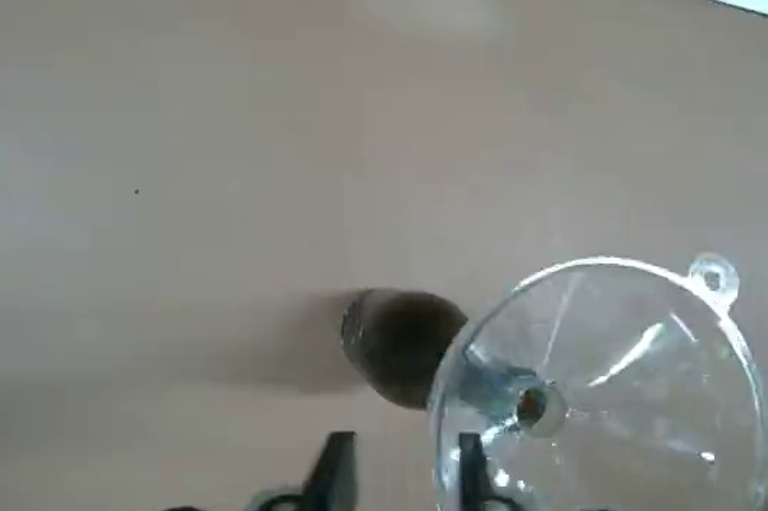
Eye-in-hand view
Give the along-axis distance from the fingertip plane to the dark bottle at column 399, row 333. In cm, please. Looking down the gripper's axis, the fingertips are behind the dark bottle at column 399, row 333 by 22.6 centimetres.
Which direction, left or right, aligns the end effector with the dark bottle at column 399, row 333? The dark bottle at column 399, row 333 is positioned to the gripper's left.
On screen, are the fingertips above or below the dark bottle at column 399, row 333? In the picture, the fingertips are below the dark bottle at column 399, row 333.
